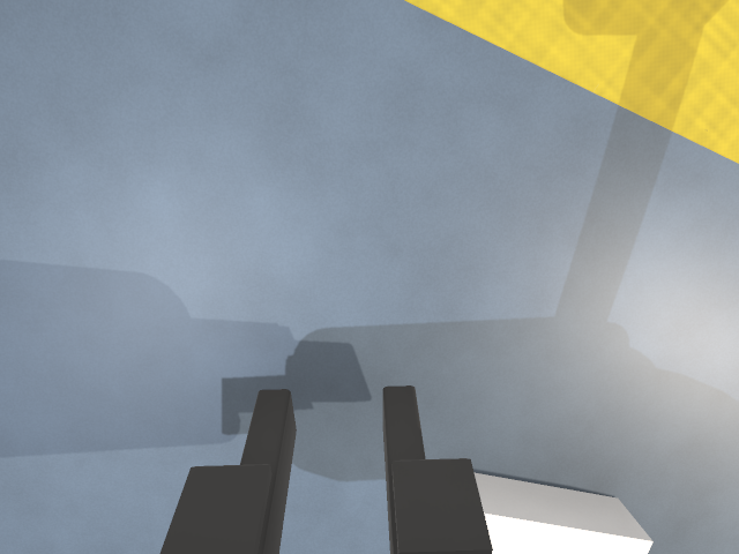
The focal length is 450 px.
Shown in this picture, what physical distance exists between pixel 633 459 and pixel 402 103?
0.539 ft

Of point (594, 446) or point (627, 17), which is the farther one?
point (594, 446)

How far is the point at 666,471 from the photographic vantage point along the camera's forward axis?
18.2 centimetres

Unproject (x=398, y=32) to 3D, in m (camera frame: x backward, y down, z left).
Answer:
(-0.136, -0.074, -0.009)

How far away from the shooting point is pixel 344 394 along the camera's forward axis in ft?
0.544

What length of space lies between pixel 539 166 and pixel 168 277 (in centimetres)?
13.0

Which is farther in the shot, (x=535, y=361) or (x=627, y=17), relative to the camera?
(x=535, y=361)

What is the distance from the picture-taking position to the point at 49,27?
0.430 ft

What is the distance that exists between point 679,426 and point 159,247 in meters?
0.206

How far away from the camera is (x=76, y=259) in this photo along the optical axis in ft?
0.486

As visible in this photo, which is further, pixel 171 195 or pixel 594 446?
pixel 594 446

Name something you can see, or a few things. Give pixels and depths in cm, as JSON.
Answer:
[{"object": "box", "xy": [557, 519], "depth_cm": 16.1}]

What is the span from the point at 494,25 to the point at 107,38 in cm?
11.6

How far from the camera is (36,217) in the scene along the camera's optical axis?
0.144 m

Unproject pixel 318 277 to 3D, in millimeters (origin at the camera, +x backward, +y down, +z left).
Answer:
(-154, 0, 18)

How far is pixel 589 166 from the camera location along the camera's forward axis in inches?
5.90

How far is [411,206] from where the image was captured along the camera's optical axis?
0.150 meters

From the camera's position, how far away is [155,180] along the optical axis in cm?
14.3
